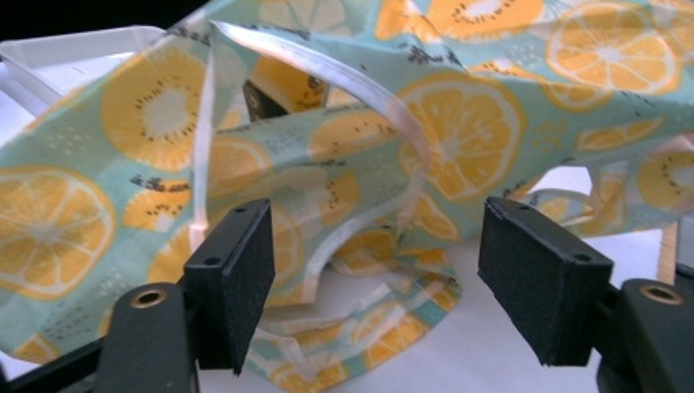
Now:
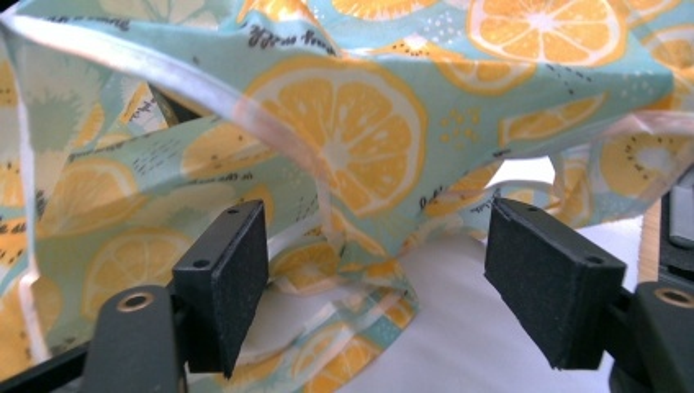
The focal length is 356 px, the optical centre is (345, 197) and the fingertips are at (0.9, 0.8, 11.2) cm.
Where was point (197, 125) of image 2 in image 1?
[312, 116]
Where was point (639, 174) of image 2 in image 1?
[672, 189]
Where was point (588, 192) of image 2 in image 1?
[623, 203]
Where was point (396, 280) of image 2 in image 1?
[444, 268]
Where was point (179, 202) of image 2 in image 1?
[283, 180]
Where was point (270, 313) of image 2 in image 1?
[331, 289]
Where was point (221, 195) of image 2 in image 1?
[316, 178]
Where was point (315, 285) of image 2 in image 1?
[368, 268]
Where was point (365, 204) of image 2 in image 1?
[459, 191]
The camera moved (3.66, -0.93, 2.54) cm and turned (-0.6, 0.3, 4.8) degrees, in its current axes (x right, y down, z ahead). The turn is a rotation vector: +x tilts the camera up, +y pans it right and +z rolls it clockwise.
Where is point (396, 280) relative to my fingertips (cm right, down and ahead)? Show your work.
In image 1: (444, 268)
Lens distortion: small
Corrected for the turn = (444, 268) rotated by (0.6, -0.3, -4.8) degrees = (447, 256)
Shift in x = 447 - 396 = 51 px
Pixels from centre = 447 - 345 = 102 px
Depth = (focal length * move right - pixels from centre * move ahead) / shift = (356 * 3.66 - 102 * 2.54) / 51 = (1302.96 - 259.08) / 51 = 1043.88 / 51 = 20.5 cm
Right of the camera = (x - centre x) * depth / focal length = (396 - 345) * 20.5 / 356 = 2.9 cm
Down from the camera = (y - centre y) * depth / focal length = (280 - 197) * 20.5 / 356 = 4.8 cm
From the fingertips = (right, down, depth) - fingertips = (2.9, 4.8, 20.5) - (0.9, 0.8, 11.2) = (2.0, 4.0, 9.3) cm
If I closed now, would that point be between the fingertips? no
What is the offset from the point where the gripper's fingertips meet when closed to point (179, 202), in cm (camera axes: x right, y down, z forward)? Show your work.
In image 1: (283, 180)
Lens distortion: small
Corrected for the turn = (283, 180) rotated by (0.6, -0.3, -4.8) degrees = (280, 182)
Shift in x = 280 - 179 = 101 px
Pixels from centre = 280 - 345 = -65 px
Depth = (focal length * move right - pixels from centre * move ahead) / shift = (356 * 3.66 - (-65) * 2.54) / 101 = (1302.96 - (-165.1)) / 101 = 1468.06 / 101 = 14.5 cm
Right of the camera = (x - centre x) * depth / focal length = (179 - 345) * 14.5 / 356 = -6.8 cm
Down from the camera = (y - centre y) * depth / focal length = (202 - 197) * 14.5 / 356 = 0.2 cm
From the fingertips = (right, down, depth) - fingertips = (-6.8, 0.2, 14.5) - (0.9, 0.8, 11.2) = (-7.7, -0.6, 3.3) cm
If I closed now, would that point be between the fingertips? no
